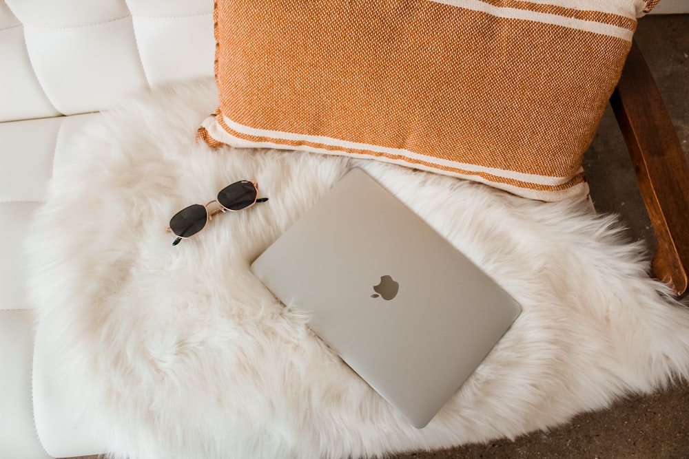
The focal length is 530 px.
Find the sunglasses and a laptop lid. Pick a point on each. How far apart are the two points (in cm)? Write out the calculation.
Sunglasses: pixel (224, 204), depth ≈ 71.6 cm
Laptop lid: pixel (388, 294), depth ≈ 69.4 cm
Gap across the image ≈ 24.9 cm
Depth gap = 71.6 - 69.4 = 2.2 cm
Distance = √(gap across the image² + depth gap²) = √(24.9² + 2.2²) = 25.0 cm
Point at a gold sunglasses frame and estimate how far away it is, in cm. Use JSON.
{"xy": [216, 211], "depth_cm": 72.6}
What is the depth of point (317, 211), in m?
0.727
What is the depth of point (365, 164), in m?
0.767
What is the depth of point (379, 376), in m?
0.676
